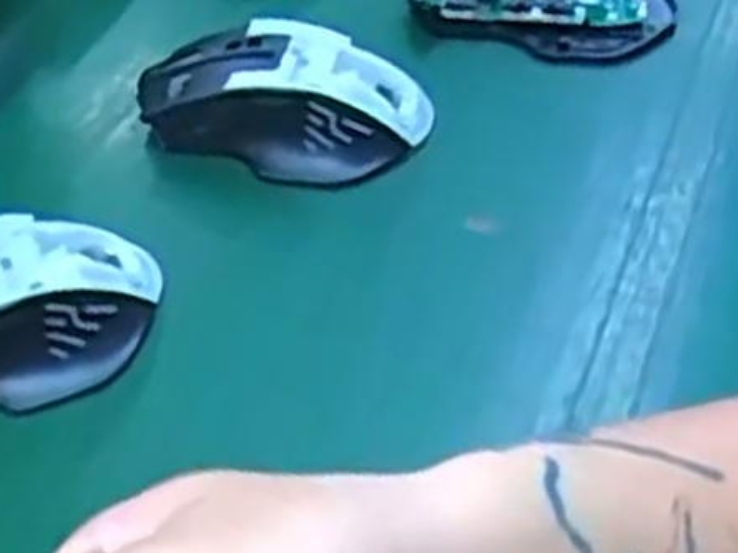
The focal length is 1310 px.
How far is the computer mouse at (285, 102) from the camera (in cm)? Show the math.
Edges: (150, 66), (421, 147)
True size ≈ 11.1 cm
Apparent size = √((421 − 150)² + (147 − 66)²) = 283 px
Depth = focal length × true size / apparent size = 1310 × 11.1 / 283 = 51.4 cm
